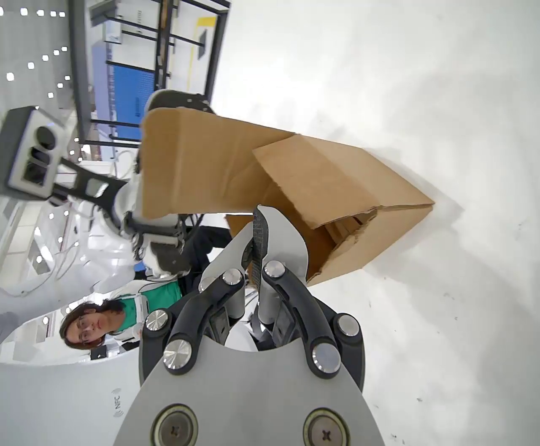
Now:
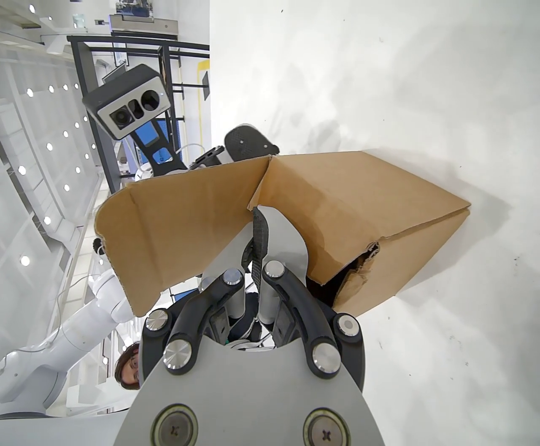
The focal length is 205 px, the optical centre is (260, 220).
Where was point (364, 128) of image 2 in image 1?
[402, 98]
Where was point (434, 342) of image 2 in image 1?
[428, 301]
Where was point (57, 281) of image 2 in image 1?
[0, 228]
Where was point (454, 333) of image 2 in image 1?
[450, 293]
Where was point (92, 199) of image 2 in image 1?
hidden
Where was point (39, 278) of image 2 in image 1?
out of view
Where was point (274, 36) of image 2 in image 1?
out of view
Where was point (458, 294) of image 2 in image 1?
[461, 258]
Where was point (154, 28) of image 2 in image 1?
out of view
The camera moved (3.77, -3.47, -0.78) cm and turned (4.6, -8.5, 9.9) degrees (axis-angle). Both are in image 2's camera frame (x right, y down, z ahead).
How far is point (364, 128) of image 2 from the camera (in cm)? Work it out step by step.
Same point in image 1: (402, 98)
Lens distortion: too large to triangulate
Depth by eye ≈ 14.9 cm
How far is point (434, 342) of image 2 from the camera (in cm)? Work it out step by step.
Same point in image 1: (428, 301)
Lens distortion: too large to triangulate
Depth by eye ≈ 12.8 cm
